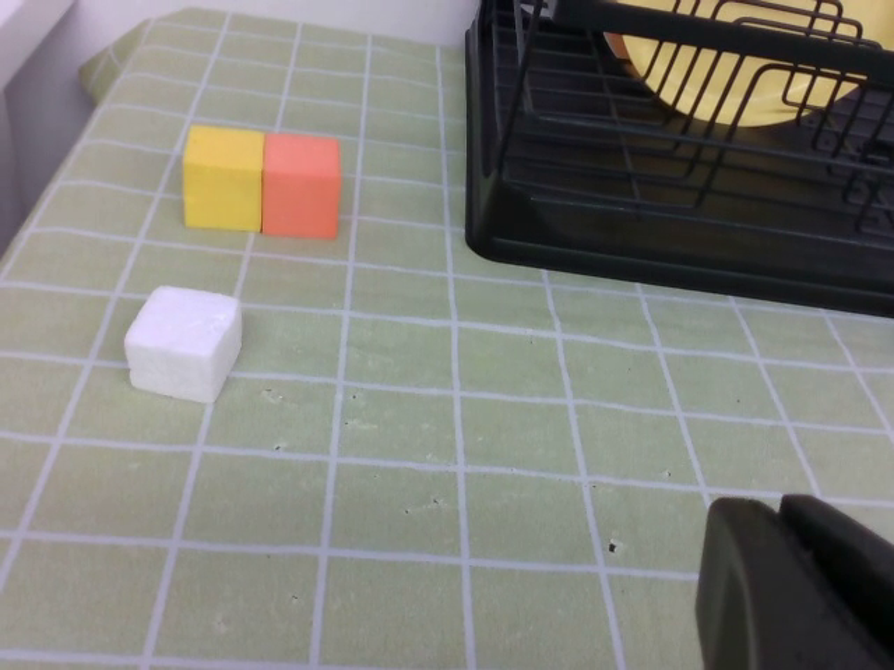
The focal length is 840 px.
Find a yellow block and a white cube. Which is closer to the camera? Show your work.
Yellow block: at (224, 176), depth ≈ 39.9 cm
White cube: at (183, 344), depth ≈ 31.9 cm
Compare the depths: 31.9 < 39.9
Answer: white cube
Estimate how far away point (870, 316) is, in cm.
44.1
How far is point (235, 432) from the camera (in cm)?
32.3
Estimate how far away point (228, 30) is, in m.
0.598
